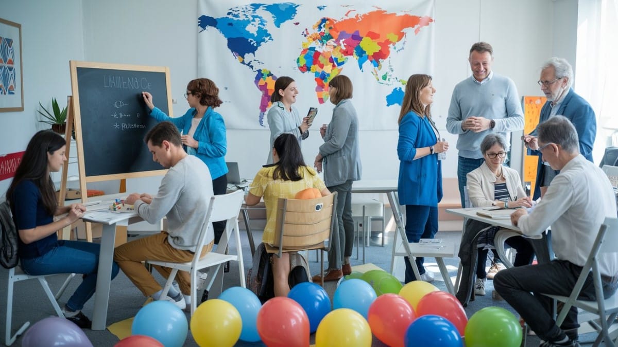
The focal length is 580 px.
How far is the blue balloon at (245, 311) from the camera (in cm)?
295.1
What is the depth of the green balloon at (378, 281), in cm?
338.1
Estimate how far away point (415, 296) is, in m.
3.12
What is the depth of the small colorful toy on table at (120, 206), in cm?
332.8
